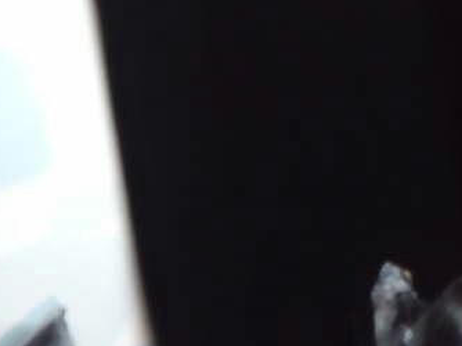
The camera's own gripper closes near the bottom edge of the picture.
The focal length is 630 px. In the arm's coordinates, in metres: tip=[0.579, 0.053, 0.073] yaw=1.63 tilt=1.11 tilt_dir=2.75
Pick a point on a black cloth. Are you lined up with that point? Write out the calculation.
Black cloth: at (356, 86)
Where the gripper would land if lowered straight down: (132, 342)
Error right in the picture ~ 0.057 m
Error up in the picture ~ 0.066 m
Picture right, in the arm's axes = (cos(yaw), sin(yaw)) = (cos(1.63), sin(1.63)) = (-0.059, 0.998)
Picture up, in the arm's axes = (-sin(yaw), cos(yaw)) = (-0.998, -0.059)
Move = error right * picture right + error up * picture up = 0.057 * (-0.059, 0.998) + 0.066 * (-0.998, -0.059) = (-0.069, 0.053) m
New position = tip + move = (0.579, 0.053) + (-0.069, 0.053) = (0.510, 0.106) m
Distance to move = sqrt((-0.069)**2 + 0.053**2) = 0.087 m
Lined up (within 0.02 m)? 0.087 >= 0.02, so no
